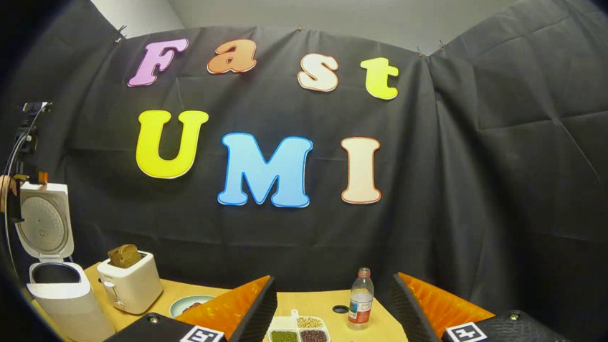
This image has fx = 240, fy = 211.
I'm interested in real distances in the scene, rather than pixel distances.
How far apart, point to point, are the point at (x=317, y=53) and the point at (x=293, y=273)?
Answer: roughly 118.7 centimetres
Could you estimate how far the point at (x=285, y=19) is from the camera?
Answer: roughly 117.9 centimetres
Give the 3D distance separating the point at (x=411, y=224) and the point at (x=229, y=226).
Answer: roughly 74.9 centimetres
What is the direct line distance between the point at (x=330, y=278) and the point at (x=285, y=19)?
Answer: roughly 168.6 centimetres
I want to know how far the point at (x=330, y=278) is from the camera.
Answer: roughly 86.3 centimetres
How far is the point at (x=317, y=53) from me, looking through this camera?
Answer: roughly 104.6 centimetres
